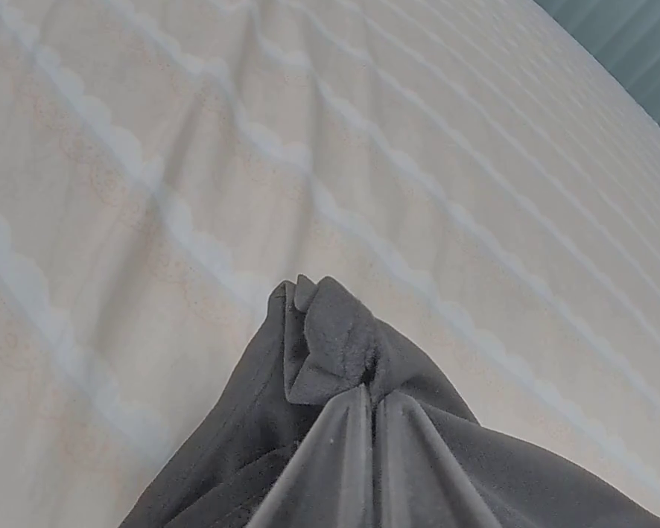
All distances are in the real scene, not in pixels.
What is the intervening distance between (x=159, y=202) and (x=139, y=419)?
9.7 centimetres

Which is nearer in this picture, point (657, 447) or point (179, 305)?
point (179, 305)

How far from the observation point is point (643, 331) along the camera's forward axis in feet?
1.040

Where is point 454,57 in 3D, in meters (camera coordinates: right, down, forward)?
(0.145, -0.243, 0.400)

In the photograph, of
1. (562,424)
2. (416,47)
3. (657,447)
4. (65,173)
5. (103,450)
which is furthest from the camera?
(416,47)

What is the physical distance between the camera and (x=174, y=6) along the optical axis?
9.90 inches

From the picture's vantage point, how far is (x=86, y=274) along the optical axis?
0.155m

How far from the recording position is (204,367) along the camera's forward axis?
0.535 feet

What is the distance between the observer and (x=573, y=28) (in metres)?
1.088

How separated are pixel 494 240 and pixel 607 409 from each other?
0.164 meters

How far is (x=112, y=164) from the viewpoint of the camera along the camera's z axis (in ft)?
0.590

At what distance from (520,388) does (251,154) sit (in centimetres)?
22.2

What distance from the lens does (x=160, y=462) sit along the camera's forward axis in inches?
5.45

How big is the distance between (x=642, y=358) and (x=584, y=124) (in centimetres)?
39.2

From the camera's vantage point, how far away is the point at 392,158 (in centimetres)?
27.0

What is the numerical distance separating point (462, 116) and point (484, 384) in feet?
0.823

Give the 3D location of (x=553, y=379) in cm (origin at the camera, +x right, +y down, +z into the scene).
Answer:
(15.3, 8.5, 24.1)

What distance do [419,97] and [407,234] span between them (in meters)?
0.159

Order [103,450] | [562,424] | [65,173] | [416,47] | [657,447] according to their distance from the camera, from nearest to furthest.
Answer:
1. [103,450]
2. [65,173]
3. [562,424]
4. [657,447]
5. [416,47]

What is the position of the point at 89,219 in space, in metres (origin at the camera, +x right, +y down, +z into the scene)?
(-0.112, -0.018, 0.166)

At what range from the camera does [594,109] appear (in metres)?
0.575

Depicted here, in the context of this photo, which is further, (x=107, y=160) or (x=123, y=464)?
(x=107, y=160)
